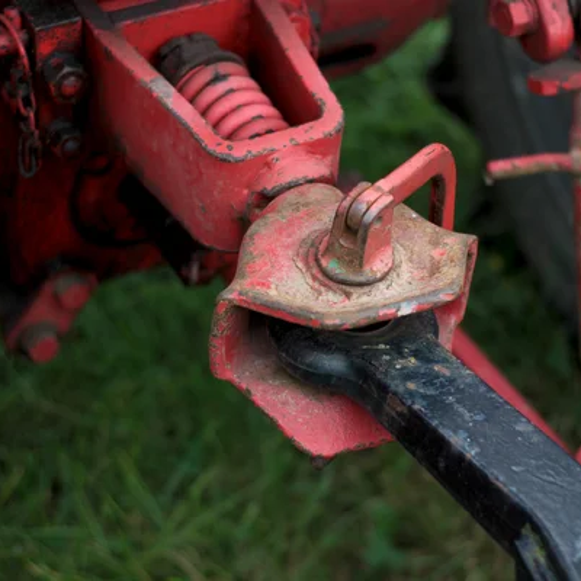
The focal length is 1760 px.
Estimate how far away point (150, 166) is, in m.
1.46
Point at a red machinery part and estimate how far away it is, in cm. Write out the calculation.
Location: (334, 302)
Edge pixels: (250, 395), (451, 154)
Apparent size = √((451 − 250)² + (395 − 154)²) = 314 px
Actual size ≈ 23.5 cm
Distance from the camera = focal length × actual size ÷ apparent size = 1760 × 23.5 ÷ 314 = 131.7 cm
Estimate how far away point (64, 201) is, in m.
1.60
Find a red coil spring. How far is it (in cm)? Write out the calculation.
Location: (231, 100)
Edge pixels: (186, 74), (279, 129)
Apparent size = √((279 − 186)² + (129 − 74)²) = 108 px
Actual size ≈ 8.8 cm
Distance from the camera = focal length × actual size ÷ apparent size = 1760 × 8.8 ÷ 108 = 143.4 cm
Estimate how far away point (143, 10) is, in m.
1.47
